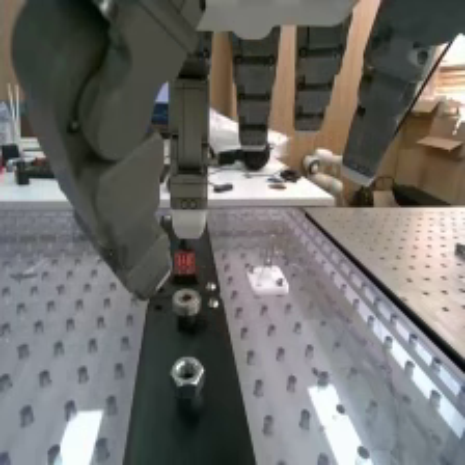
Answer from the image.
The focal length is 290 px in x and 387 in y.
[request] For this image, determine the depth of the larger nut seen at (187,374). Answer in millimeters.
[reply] 184 mm
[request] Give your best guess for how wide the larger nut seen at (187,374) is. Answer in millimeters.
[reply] 19 mm
